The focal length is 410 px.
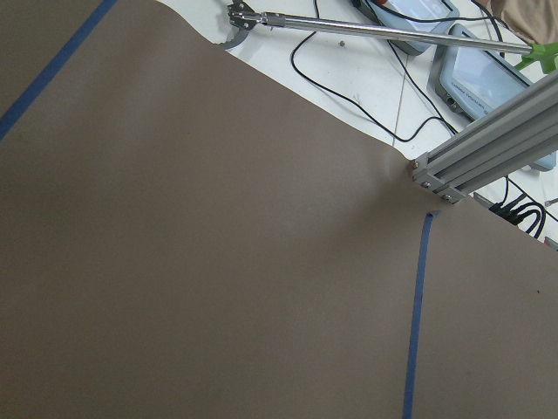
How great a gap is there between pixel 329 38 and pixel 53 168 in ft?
1.699

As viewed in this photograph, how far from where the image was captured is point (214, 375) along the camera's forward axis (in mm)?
304

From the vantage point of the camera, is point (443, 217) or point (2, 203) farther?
point (443, 217)

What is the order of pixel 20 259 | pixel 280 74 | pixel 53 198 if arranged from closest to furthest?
1. pixel 20 259
2. pixel 53 198
3. pixel 280 74

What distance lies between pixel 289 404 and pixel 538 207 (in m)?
0.553

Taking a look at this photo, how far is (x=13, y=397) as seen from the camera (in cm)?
24.7

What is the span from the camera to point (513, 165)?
0.409 m

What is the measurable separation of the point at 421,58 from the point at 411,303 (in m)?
0.551

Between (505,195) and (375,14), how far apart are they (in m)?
0.390

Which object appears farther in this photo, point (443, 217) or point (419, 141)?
point (419, 141)

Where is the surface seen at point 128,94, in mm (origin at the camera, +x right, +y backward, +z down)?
(-133, -358, -103)

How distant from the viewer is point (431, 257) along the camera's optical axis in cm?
44.7

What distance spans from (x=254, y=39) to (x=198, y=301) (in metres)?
0.432

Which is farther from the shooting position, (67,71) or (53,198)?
(67,71)

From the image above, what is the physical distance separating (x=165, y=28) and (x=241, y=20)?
20.2 cm

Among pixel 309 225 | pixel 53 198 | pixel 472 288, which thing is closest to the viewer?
pixel 53 198

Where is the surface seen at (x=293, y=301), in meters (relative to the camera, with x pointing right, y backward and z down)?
(0.012, -0.354, 0.078)

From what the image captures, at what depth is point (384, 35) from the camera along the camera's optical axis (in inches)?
26.69

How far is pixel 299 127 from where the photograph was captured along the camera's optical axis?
0.431 meters

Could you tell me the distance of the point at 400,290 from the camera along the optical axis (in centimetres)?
41.2

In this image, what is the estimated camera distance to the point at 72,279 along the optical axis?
28.6 cm

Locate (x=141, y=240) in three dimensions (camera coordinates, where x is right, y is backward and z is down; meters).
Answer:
(-0.107, -0.317, 0.022)

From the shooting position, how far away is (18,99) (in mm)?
315
